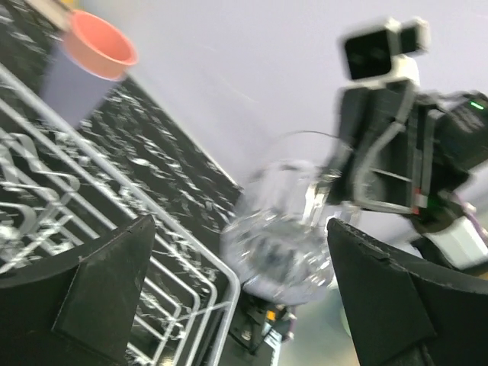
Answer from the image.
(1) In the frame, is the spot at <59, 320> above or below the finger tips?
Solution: The spot at <59, 320> appears below the finger tips in the frame.
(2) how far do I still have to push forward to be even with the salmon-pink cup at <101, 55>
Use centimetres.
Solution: About 27.7cm, forward only.
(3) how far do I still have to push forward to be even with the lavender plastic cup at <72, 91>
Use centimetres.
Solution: About 27.6cm, forward only.
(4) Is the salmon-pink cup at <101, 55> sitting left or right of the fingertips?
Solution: Left for the salmon-pink cup at <101, 55>.
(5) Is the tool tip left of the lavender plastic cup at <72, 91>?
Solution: Nope
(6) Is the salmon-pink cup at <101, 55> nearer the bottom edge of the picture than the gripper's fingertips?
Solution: Nope.
